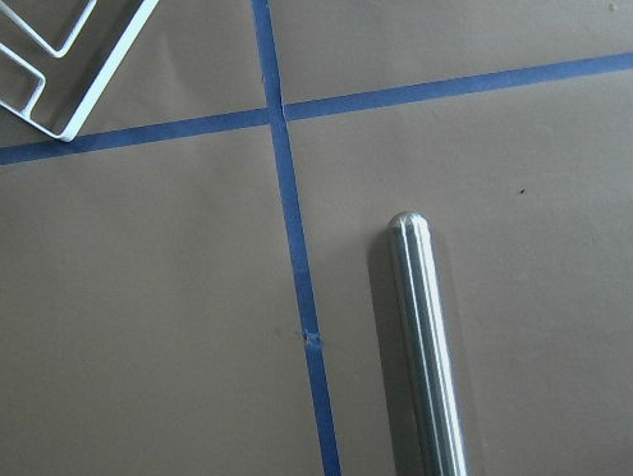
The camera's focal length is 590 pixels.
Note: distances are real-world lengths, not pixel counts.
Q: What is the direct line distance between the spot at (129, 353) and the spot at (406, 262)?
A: They're about 16.8 centimetres apart.
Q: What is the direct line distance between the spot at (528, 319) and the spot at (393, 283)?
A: They're about 8.3 centimetres apart.
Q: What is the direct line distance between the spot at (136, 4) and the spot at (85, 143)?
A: They're about 8.6 centimetres apart.
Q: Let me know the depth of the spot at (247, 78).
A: Depth: 34.8 centimetres.
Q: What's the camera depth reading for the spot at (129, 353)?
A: Around 34.4 centimetres.
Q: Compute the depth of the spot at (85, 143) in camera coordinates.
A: 34.4 centimetres from the camera.
